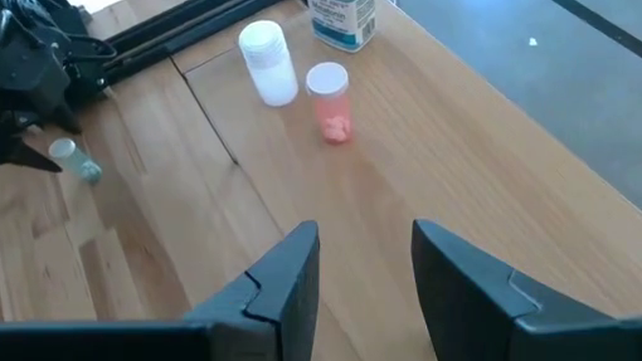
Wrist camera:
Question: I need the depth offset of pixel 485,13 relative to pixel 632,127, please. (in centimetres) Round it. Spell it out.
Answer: Thirty-six centimetres.

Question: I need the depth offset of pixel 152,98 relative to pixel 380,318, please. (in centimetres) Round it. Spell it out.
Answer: Thirty-two centimetres.

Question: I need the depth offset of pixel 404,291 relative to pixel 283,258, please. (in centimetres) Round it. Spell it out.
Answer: Seventeen centimetres.

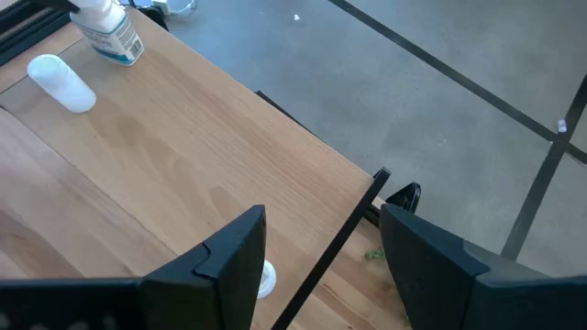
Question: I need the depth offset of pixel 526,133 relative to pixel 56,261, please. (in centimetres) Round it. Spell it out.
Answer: One hundred twenty-one centimetres.

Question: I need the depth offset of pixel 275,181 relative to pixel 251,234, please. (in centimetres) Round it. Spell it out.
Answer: Twenty-five centimetres.

